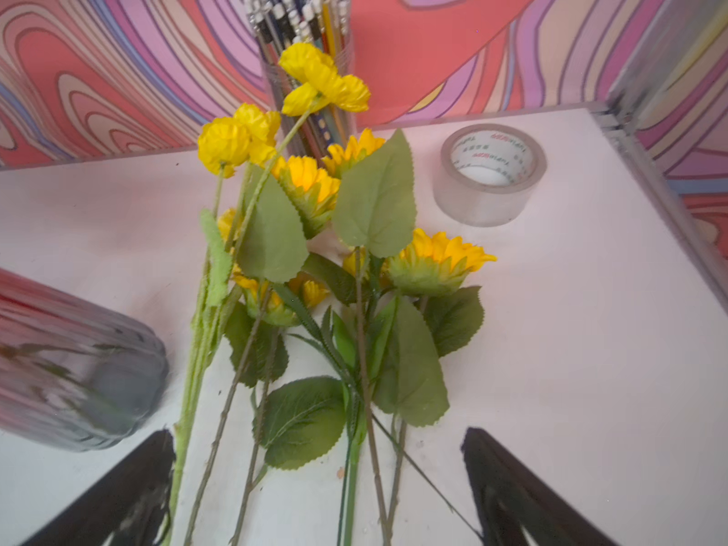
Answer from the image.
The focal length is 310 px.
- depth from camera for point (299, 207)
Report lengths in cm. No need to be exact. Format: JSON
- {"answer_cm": 25}
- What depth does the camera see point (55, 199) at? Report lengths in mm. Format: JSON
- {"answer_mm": 390}
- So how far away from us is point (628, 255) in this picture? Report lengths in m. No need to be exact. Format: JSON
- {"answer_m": 0.33}
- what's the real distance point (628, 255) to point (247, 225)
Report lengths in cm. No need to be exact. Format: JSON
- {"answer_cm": 35}
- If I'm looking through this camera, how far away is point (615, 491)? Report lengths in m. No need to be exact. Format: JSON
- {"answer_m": 0.24}
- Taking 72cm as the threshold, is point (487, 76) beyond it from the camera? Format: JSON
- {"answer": false}
